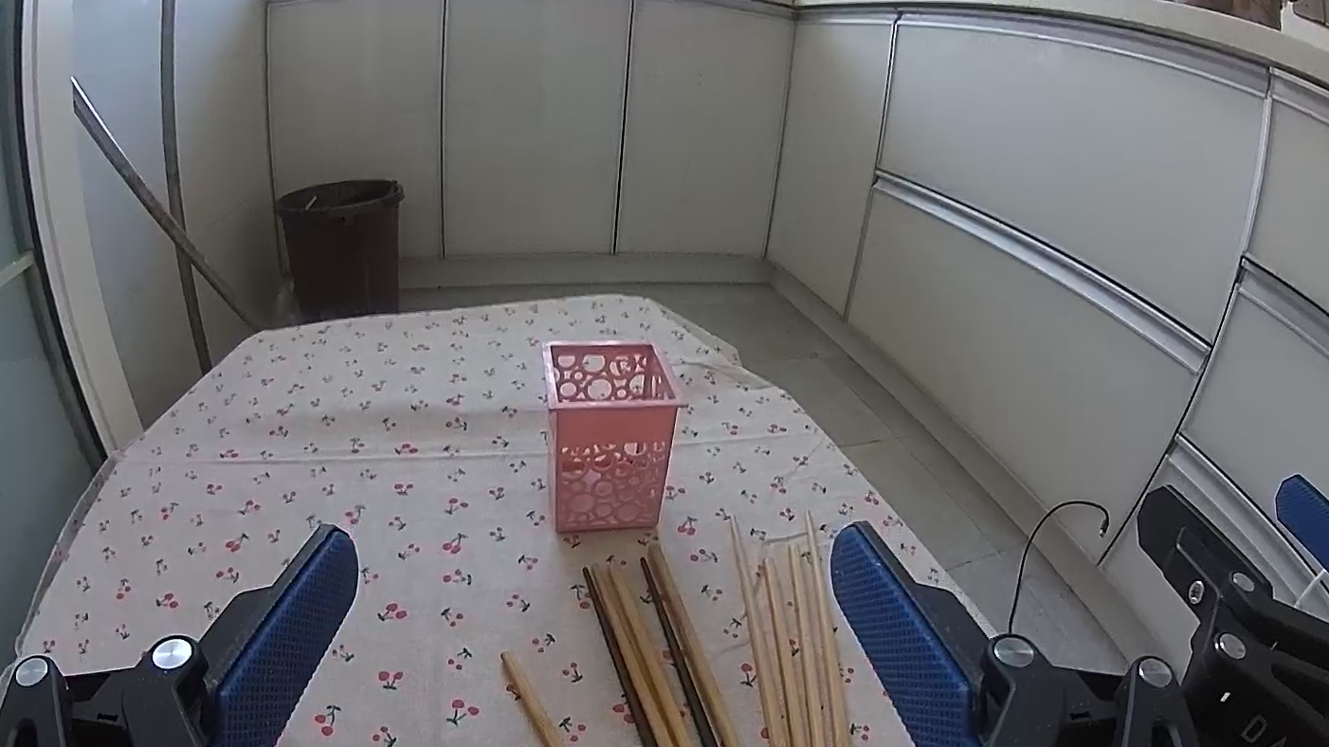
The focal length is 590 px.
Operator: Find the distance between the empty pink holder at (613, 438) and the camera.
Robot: around 33.2 centimeters
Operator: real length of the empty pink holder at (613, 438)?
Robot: around 12.4 centimeters
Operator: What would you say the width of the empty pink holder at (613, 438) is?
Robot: around 7.2 centimeters
